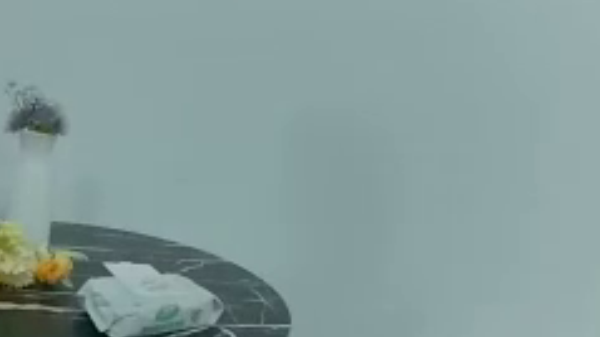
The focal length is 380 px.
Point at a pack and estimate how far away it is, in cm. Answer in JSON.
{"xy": [146, 303], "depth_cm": 48.1}
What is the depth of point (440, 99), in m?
0.862
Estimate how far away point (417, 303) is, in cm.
91.0
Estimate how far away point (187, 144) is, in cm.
101.8
